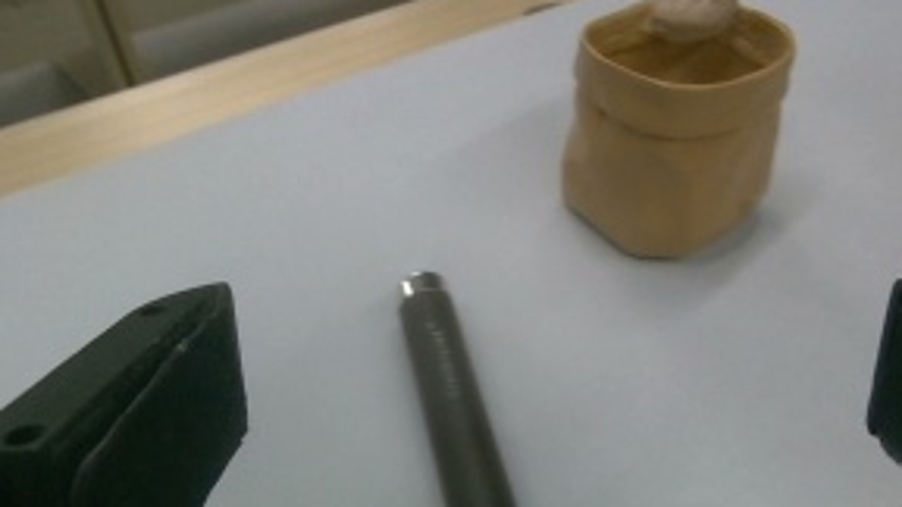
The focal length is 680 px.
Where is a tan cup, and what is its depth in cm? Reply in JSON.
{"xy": [671, 136], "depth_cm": 22.4}
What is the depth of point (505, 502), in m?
0.181
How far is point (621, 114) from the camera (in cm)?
22.8
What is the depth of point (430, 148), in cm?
31.9
